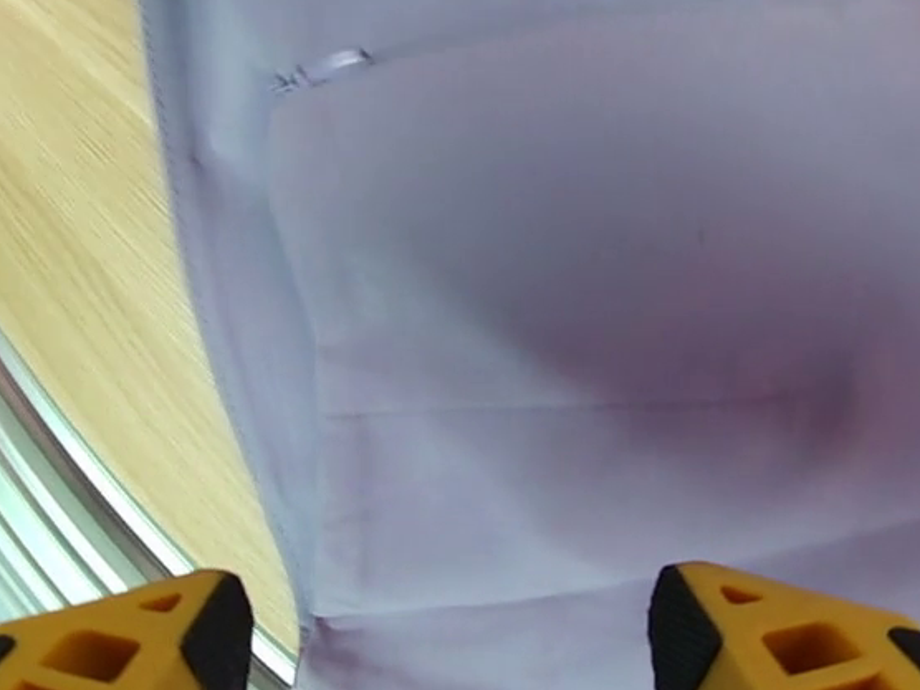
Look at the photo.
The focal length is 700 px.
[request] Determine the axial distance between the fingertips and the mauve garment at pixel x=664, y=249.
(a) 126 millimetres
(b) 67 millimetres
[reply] b
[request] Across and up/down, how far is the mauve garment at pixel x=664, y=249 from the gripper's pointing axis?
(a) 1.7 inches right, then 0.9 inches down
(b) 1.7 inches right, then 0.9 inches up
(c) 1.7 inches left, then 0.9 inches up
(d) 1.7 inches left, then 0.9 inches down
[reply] b
